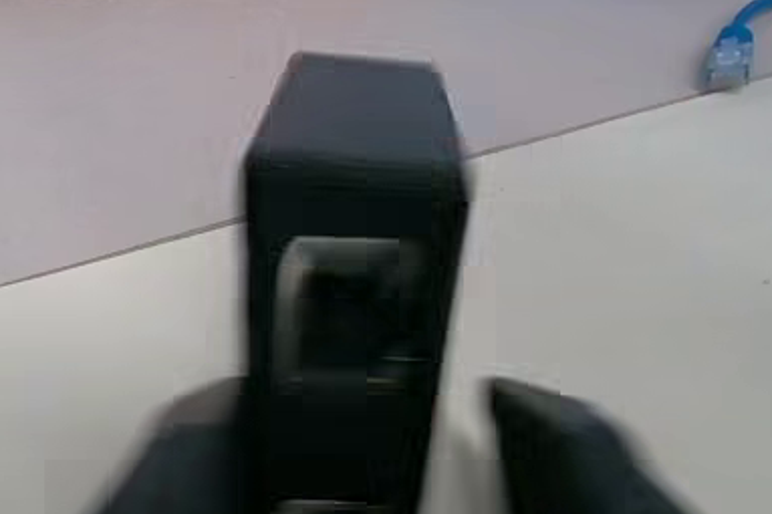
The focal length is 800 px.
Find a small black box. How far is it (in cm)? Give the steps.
Pixel: (353, 166)
Edge pixels: (249, 350), (443, 351)
Size in pixels = √((443 - 249)² + (351 - 350)²) = 194 px
True size ≈ 1.8 cm
Distance = focal length × true size / size in pixels = 800 × 1.8 / 194 = 7.4 cm
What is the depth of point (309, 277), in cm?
7.2
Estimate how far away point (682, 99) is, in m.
0.228
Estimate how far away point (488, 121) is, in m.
0.216
